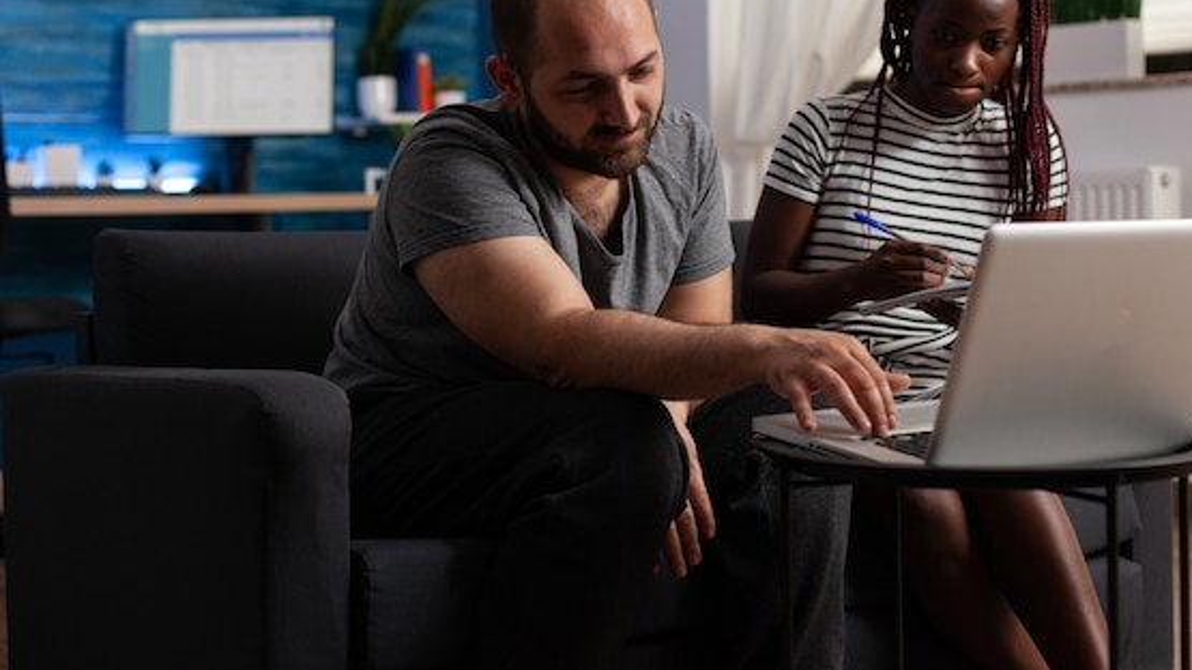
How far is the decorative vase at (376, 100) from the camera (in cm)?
549.2
